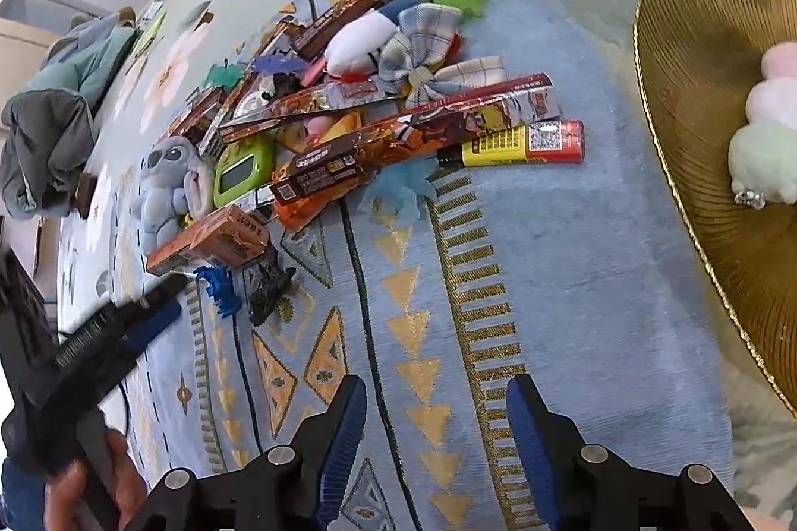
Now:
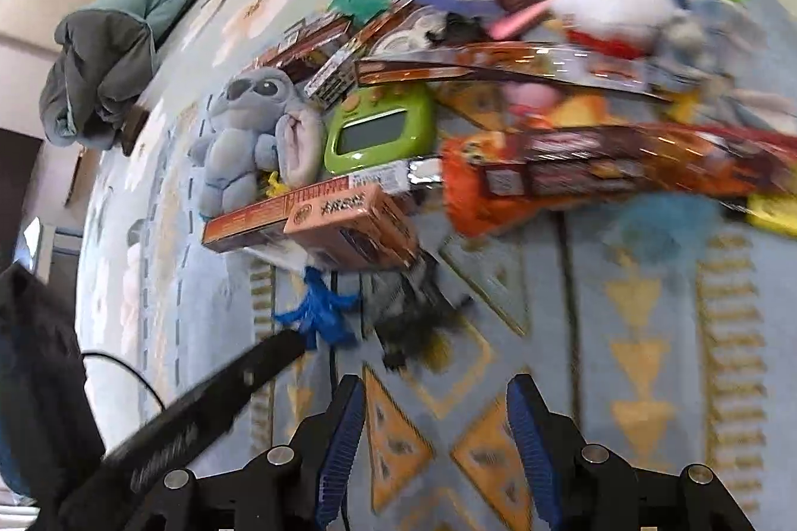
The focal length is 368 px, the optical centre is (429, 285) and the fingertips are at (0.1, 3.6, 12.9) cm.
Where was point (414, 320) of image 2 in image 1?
[269, 292]
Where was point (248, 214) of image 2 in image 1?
[171, 244]
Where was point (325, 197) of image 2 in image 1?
[210, 221]
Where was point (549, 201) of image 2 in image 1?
[326, 194]
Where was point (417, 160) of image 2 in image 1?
[261, 187]
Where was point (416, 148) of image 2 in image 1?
[261, 179]
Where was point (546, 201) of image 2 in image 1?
[324, 195]
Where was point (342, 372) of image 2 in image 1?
[241, 340]
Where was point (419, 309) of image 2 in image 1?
[270, 283]
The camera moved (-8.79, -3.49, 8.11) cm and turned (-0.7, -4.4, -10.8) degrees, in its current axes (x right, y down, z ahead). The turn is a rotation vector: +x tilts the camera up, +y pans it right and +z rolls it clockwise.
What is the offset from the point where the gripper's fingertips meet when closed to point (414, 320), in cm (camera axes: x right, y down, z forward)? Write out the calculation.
Same point in image 1: (269, 292)
Lens distortion: too large to triangulate
Depth ≈ 18.3 cm
Right of the camera = (x − centre x) × depth / focal length = (414 − 429) × 18.3 / 368 = -0.7 cm
Down from the camera = (y − centre y) × depth / focal length = (320 − 285) × 18.3 / 368 = 1.7 cm
Offset = (right, down, depth) − fingertips = (-0.7, 1.7, 18.3) − (0.1, 3.6, 12.9) = (-0.8, -1.9, 5.4) cm
If I closed now, would that point be between the fingertips? no
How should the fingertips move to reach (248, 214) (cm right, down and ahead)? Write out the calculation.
Same point in image 1: (171, 244)
Lens distortion: too large to triangulate
Depth ≈ 20.7 cm
Right of the camera ≈ -11.3 cm
Down from the camera ≈ -4.5 cm
Offset = (right, down, depth) − fingertips = (-11.3, -4.5, 20.7) − (0.1, 3.6, 12.9) = (-11.4, -8.1, 7.8) cm
If I closed now, would that point be between the fingertips? no
